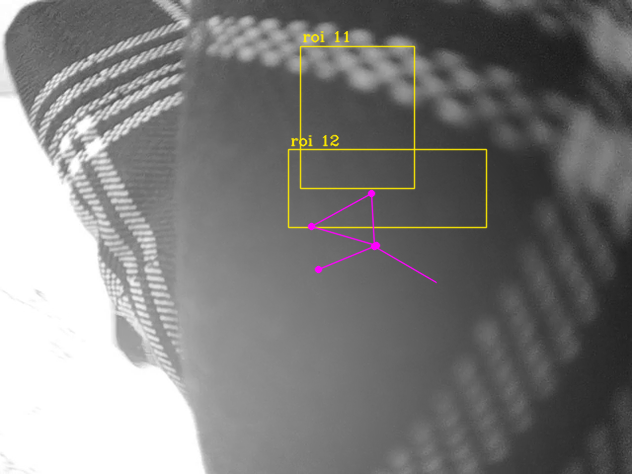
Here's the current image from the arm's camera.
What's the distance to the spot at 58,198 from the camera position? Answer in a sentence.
From the viewpoint of this photo, the spot at 58,198 is 24.5cm away.

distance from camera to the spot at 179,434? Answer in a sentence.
The camera is separated from the spot at 179,434 by 22.9cm.

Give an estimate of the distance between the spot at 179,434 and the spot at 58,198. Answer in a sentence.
Measured point to point, the spot at 179,434 and the spot at 58,198 are 22.8cm apart.

